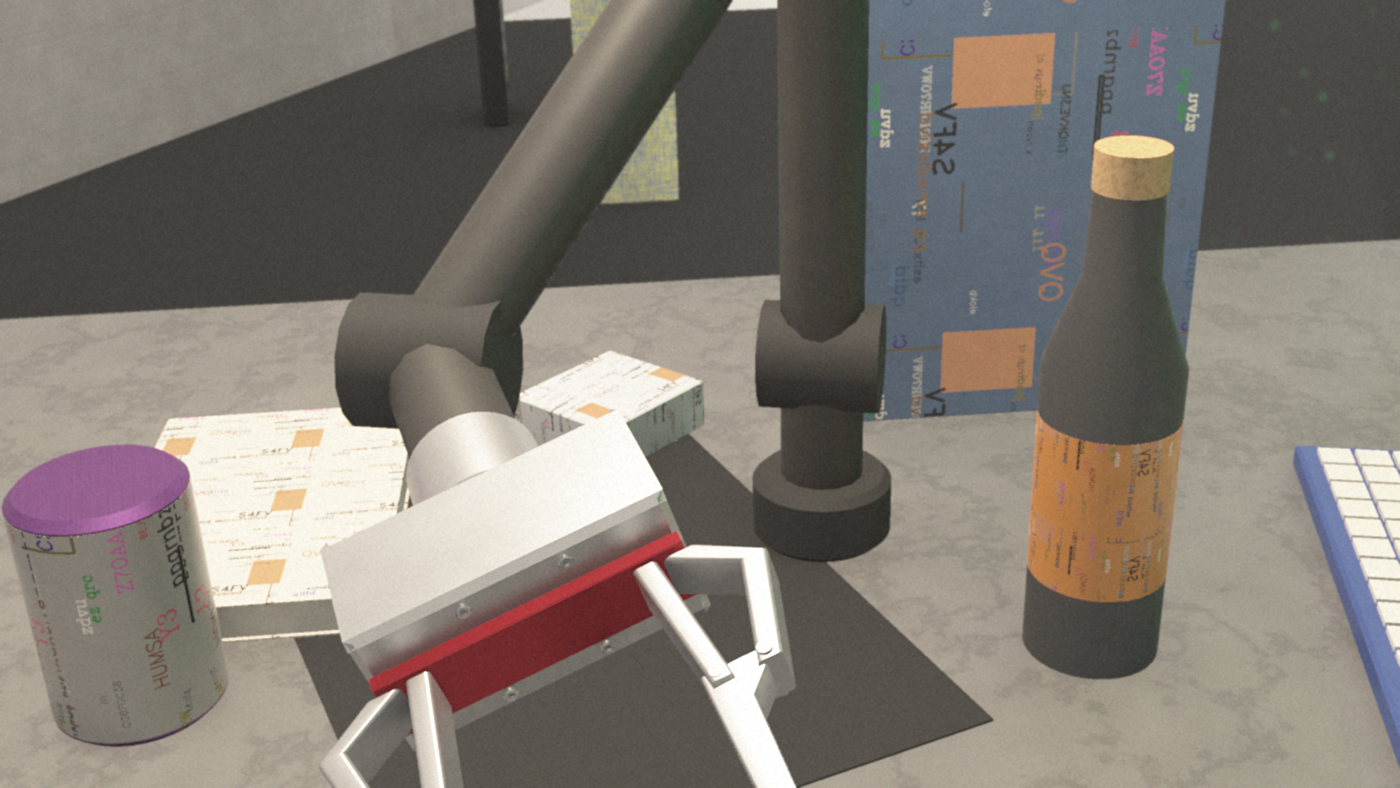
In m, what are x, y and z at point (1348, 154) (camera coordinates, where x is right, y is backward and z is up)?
(1.453, -3.515, 0.536)

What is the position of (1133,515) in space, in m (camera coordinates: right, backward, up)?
(0.180, -0.651, -0.050)

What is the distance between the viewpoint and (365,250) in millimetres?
3137

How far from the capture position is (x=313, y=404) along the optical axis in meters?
0.966

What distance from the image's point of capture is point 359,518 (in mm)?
792

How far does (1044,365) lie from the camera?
65.2 centimetres

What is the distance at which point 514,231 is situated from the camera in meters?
0.601

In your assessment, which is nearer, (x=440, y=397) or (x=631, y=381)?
(x=440, y=397)

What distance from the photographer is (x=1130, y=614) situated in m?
0.673

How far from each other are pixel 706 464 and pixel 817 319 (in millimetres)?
168

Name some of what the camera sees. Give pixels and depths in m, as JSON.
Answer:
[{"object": "can", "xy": [117, 593], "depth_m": 0.630}]

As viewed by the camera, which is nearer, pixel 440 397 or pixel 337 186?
pixel 440 397

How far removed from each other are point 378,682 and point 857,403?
1.094ft

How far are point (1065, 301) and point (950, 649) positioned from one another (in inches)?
10.64

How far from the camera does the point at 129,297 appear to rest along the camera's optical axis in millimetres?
2940

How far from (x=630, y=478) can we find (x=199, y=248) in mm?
2886

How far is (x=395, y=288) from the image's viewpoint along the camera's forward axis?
294.1 centimetres

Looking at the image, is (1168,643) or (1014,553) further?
(1014,553)
